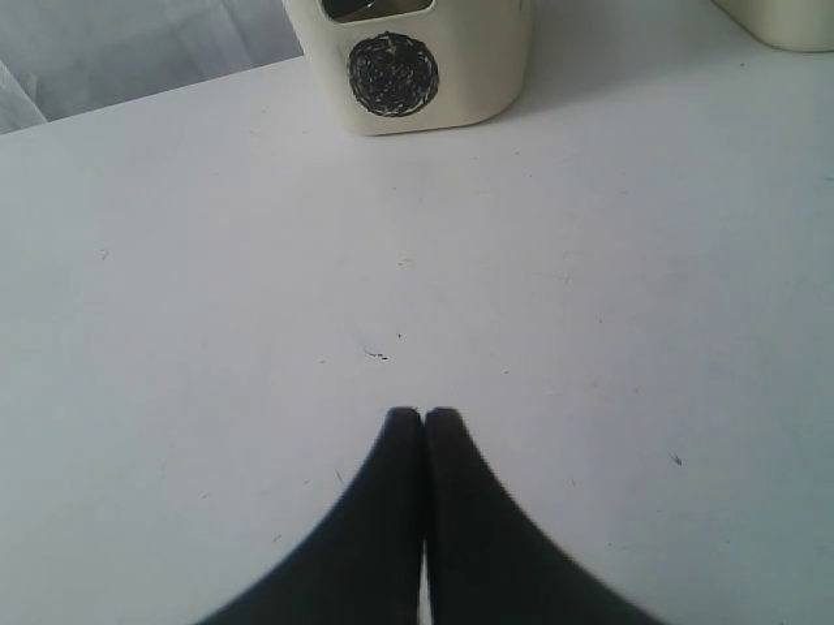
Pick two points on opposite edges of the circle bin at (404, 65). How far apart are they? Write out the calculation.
Physical size ≈ 15.5 cm
Edges: (313, 67), (524, 67)
Size in the image = 524 - 313 = 211 px
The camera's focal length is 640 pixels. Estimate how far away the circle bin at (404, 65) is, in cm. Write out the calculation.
Distance from the camera = focal length × physical size / size in the image = 640 × 15.5 / 211 = 47.0 cm
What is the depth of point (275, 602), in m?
0.06
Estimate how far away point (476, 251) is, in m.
0.37
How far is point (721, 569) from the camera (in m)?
0.21
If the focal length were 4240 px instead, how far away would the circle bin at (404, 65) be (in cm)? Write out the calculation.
Distance from the camera = focal length × physical size / size in the image = 4240 × 15.5 / 211 = 311.5 cm
